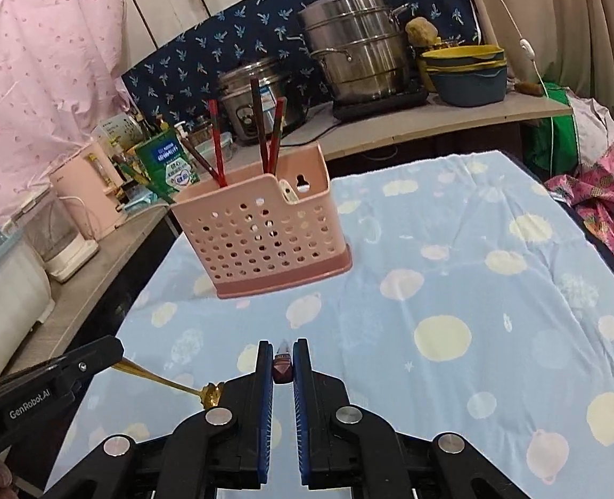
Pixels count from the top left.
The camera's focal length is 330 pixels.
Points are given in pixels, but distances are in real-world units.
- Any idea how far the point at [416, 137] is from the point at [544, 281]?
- 48.9cm
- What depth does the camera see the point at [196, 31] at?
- 103.5cm
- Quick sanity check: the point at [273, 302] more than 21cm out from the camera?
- yep
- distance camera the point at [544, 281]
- 27.3cm
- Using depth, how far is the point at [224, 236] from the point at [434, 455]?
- 34.8cm
